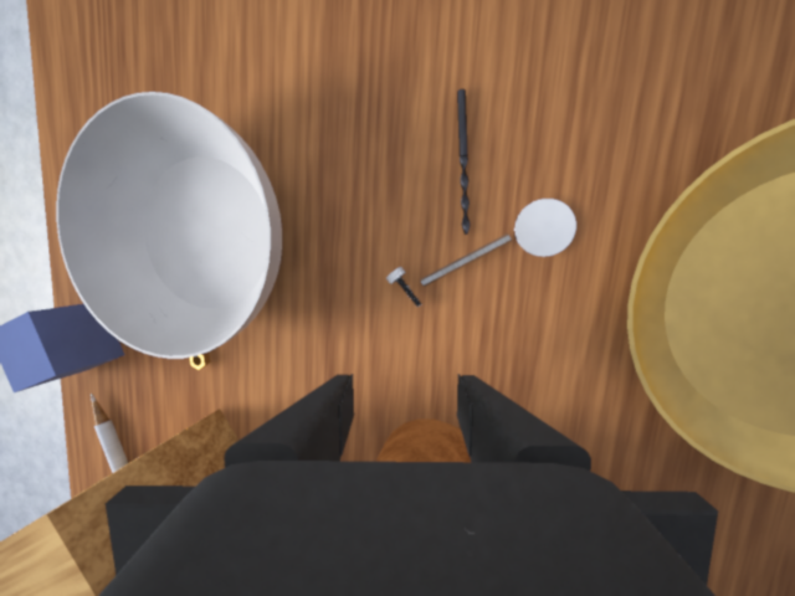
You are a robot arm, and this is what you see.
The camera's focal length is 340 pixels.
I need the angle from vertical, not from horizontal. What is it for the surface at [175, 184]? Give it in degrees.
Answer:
90
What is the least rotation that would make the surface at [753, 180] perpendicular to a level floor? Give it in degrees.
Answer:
60
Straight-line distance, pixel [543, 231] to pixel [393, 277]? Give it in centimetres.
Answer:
7.1
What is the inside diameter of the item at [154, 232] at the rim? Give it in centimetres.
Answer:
11.8
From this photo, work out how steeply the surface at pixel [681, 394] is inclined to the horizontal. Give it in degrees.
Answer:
32
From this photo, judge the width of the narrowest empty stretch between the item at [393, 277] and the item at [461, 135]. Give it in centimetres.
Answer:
3.3
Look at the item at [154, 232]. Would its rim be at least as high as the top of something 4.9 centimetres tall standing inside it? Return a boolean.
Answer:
false
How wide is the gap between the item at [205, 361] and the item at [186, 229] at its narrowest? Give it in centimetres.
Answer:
2.1
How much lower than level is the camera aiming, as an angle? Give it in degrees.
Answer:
74
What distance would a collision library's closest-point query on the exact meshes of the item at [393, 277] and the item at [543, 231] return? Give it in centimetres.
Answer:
5.2
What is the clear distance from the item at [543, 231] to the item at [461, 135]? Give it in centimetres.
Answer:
2.0
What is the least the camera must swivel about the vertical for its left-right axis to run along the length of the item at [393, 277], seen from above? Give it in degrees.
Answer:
51
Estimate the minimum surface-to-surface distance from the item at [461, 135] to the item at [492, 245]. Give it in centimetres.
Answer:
0.8
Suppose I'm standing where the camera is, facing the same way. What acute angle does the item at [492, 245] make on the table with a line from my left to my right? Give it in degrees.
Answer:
29
